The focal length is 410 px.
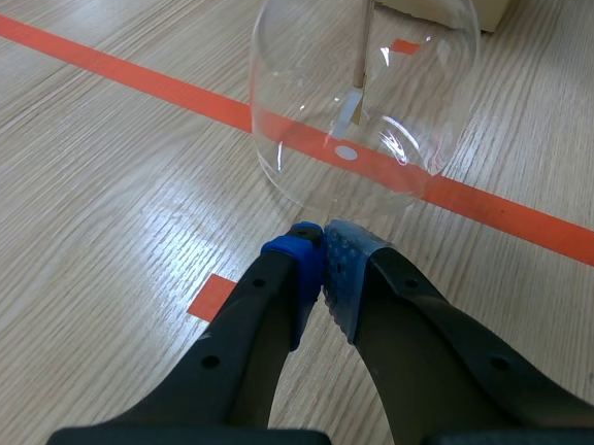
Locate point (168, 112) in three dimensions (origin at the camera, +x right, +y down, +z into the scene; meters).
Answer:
(-0.075, -0.064, 0.235)

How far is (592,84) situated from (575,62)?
2.4cm

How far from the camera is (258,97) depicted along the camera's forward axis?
9.49 inches

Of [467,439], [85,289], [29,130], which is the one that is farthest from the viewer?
[29,130]

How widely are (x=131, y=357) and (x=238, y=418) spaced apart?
99 mm

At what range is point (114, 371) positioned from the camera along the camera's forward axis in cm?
15.0

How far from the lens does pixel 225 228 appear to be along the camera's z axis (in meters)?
0.19

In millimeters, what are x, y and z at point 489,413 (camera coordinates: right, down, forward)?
(34, 34, 71)

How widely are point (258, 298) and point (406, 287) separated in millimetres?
38

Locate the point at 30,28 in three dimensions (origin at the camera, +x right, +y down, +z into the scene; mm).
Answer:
(-194, -142, 288)

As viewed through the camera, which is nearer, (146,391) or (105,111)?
(146,391)

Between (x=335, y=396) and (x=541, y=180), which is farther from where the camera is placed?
(x=541, y=180)

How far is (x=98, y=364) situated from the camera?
15.2 centimetres

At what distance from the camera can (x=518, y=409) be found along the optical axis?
0.218 feet

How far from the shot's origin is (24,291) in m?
0.17

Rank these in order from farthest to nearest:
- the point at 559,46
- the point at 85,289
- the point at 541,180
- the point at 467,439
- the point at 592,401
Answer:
the point at 559,46
the point at 541,180
the point at 85,289
the point at 592,401
the point at 467,439

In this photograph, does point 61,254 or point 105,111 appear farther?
point 105,111

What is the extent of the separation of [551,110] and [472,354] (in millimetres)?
215

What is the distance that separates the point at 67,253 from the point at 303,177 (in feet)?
0.38

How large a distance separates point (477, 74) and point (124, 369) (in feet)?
0.84

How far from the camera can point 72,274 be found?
174 mm

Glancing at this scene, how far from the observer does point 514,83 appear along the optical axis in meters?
0.25

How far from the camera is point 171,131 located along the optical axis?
0.23 metres
